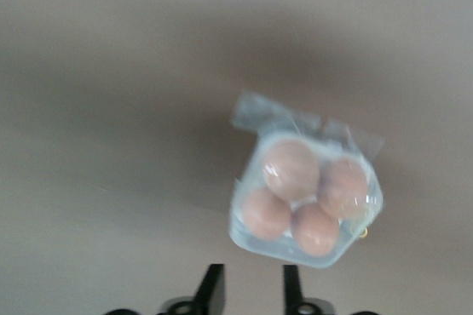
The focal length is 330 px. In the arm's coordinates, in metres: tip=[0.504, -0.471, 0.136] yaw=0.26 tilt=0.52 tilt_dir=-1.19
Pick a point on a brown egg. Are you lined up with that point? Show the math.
Brown egg: pixel (315, 231)
Spot straight below the gripper: (248, 139)
Error right in the image ≈ 0.051 m
Error up in the image ≈ -0.063 m
Image right, in the arm's axes = (cos(yaw), sin(yaw)) = (cos(0.26), sin(0.26)) = (0.966, 0.257)
Image up, in the arm's axes = (-sin(yaw), cos(yaw)) = (-0.257, 0.966)
Move = error right × image right + error up × image up = 0.051 × (0.966, 0.257) + (-0.063) × (-0.257, 0.966) = (0.065, -0.048) m
Goal = tip + move = (0.504, -0.471) + (0.065, -0.048) = (0.569, -0.519) m
Length of the move = √(0.065² + (-0.048)²) = 0.081 m
Lined up (within 0.02 m)? 0.081 ≥ 0.02, so no
